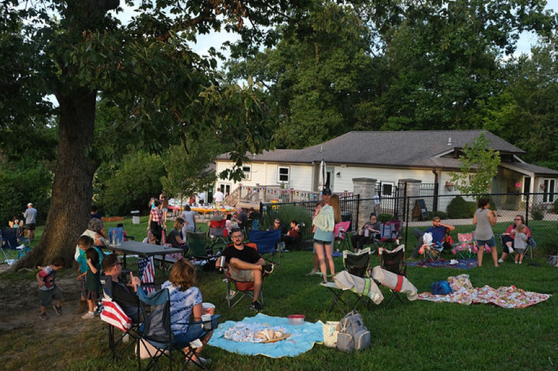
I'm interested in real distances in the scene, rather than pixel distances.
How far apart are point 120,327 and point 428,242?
8.60m

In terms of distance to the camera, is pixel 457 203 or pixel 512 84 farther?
pixel 512 84

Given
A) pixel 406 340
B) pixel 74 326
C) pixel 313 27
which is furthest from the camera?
pixel 313 27

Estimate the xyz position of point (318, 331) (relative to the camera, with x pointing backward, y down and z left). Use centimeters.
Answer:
(-640, 190, -52)

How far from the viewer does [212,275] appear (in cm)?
1060

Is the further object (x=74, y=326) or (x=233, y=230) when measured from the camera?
(x=233, y=230)

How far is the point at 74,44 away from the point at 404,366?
812cm

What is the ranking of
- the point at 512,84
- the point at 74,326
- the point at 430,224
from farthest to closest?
the point at 512,84 > the point at 430,224 > the point at 74,326

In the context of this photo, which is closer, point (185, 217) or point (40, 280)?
point (40, 280)

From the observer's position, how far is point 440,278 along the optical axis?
985 centimetres

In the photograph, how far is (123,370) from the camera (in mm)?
5327

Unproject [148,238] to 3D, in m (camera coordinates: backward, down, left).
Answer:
(-12.69, 1.36, 3.36)

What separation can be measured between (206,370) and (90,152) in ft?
17.0

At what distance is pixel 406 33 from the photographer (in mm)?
44372

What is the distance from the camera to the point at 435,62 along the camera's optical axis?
41.1 m

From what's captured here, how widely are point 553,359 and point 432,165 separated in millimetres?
21532

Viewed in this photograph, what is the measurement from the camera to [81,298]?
321 inches

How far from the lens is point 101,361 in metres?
5.58

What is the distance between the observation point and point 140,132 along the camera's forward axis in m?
8.37

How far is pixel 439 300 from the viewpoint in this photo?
26.1ft

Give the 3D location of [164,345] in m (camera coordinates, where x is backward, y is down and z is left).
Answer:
(-5.02, 1.64, 1.17)

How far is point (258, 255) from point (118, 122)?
11.8ft

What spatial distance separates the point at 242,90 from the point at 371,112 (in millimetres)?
38164
